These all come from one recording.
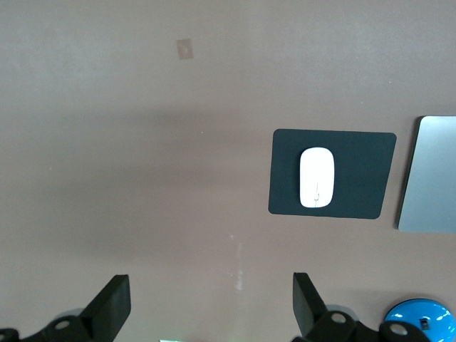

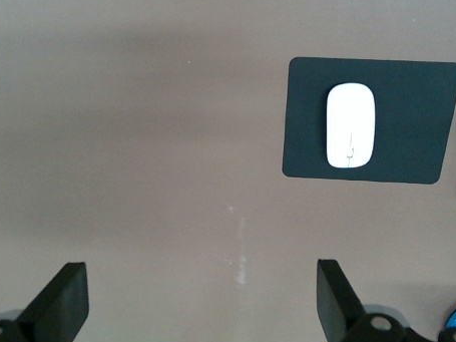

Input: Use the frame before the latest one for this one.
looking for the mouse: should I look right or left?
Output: right
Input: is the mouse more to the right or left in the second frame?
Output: right
